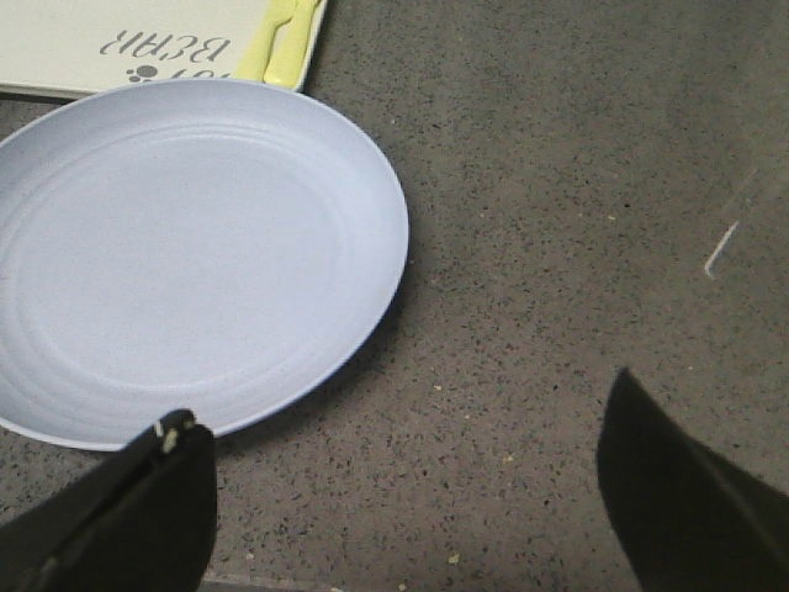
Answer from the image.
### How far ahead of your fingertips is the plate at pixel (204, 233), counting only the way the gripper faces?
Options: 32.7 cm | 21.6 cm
21.6 cm

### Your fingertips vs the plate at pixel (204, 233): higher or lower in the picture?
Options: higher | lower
lower

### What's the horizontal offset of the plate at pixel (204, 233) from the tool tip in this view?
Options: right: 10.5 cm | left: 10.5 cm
left: 10.5 cm

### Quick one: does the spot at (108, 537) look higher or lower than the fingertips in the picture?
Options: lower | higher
lower

